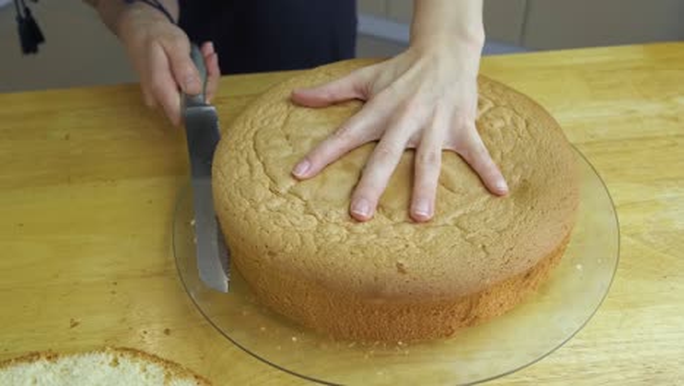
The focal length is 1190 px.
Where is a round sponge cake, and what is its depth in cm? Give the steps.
Position in the image: (392, 244)
Edges: (217, 209), (570, 224)
Size in the image = √((570 - 217)² + (224 - 209)²) = 353 px
True size ≈ 26.5 cm
Distance from the camera = focal length · true size / size in the image = 1190 · 26.5 / 353 = 89.3 cm
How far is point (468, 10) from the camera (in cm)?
99.8
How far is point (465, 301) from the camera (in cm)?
87.1
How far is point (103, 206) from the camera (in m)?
1.012
